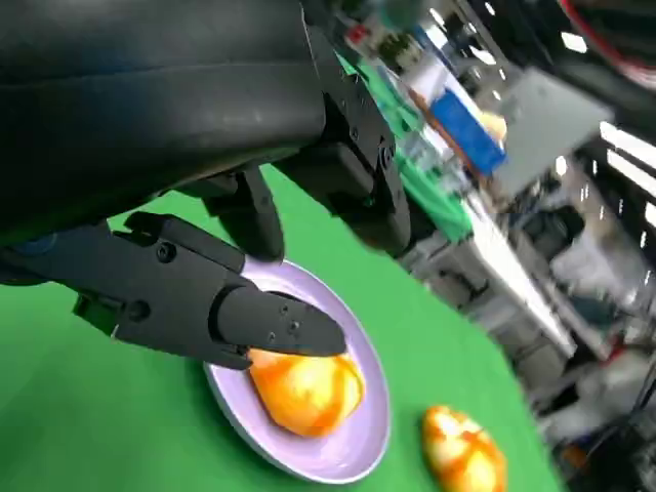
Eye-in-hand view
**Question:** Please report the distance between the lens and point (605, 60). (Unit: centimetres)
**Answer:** 492.7 centimetres

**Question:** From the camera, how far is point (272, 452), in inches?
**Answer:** 9.6 inches

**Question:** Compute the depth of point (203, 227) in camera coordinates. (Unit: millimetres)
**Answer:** 372 millimetres

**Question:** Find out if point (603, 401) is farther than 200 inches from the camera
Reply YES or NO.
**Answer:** NO

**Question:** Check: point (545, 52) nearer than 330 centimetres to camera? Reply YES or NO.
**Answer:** NO

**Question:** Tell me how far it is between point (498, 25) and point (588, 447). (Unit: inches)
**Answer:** 202.0 inches

